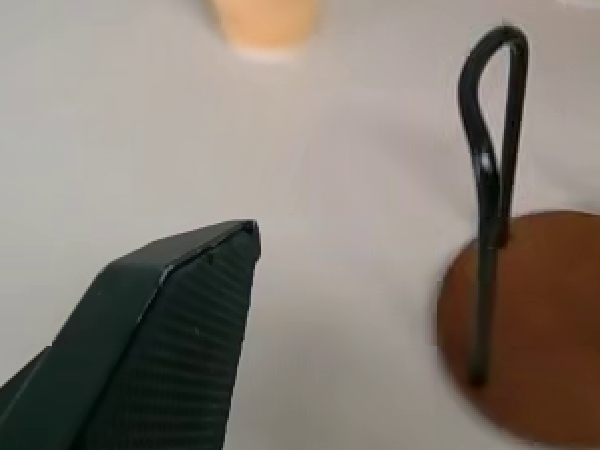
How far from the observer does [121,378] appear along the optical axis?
69 mm

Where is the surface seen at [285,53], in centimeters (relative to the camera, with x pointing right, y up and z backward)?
(-0.6, 9.0, -41.8)

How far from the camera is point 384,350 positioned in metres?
0.305

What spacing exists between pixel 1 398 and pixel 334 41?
14.52 inches

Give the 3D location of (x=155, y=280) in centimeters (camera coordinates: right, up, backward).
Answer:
(-1.3, -0.5, -7.9)

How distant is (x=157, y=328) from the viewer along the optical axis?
0.249 feet

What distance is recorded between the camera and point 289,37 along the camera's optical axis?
412 mm

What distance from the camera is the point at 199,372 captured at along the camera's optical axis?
0.086 m

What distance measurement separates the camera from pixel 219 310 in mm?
94

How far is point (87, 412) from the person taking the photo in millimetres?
66

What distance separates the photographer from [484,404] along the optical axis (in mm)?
278

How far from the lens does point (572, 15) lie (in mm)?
406

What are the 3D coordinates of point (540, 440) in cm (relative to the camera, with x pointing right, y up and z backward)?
(8.3, -7.5, -26.8)
